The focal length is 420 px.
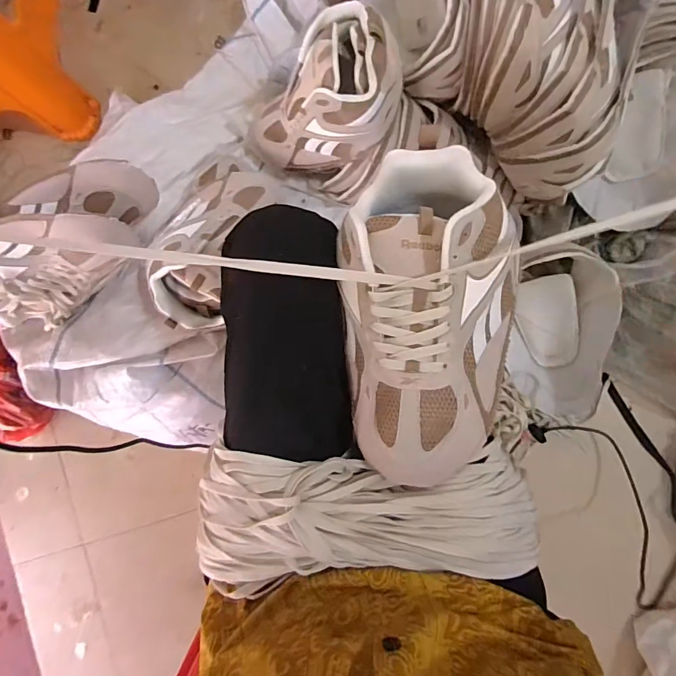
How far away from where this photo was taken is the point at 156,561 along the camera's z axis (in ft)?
2.54

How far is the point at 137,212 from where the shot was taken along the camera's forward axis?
577mm

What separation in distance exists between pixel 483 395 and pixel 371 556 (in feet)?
0.53

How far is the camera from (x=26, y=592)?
2.385 feet

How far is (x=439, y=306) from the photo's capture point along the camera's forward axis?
1.071 ft

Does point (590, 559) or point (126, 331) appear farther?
point (590, 559)

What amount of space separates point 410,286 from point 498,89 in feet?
1.16

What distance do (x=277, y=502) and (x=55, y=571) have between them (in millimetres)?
654

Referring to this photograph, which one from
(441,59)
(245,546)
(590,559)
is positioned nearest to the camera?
(245,546)

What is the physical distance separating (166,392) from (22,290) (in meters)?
0.23

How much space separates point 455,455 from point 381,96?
43.6cm

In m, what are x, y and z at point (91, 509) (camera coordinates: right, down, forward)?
(-0.432, 0.301, 0.738)

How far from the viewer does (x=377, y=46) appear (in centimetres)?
49.4

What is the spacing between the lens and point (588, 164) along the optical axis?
522mm

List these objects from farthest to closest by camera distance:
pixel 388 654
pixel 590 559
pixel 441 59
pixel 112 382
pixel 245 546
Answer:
pixel 590 559 > pixel 112 382 > pixel 441 59 > pixel 245 546 > pixel 388 654

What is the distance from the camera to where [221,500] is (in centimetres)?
36.1

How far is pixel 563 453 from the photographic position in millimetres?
757

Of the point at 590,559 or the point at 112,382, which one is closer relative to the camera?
the point at 112,382

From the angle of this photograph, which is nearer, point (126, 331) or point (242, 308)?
point (242, 308)

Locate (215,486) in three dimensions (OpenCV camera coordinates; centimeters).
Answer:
(-10.6, 12.9, 36.6)

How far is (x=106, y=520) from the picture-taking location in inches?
29.19

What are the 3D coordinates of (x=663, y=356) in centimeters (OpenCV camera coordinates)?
(49.2, 2.9, 63.7)

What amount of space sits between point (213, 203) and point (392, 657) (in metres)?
0.57
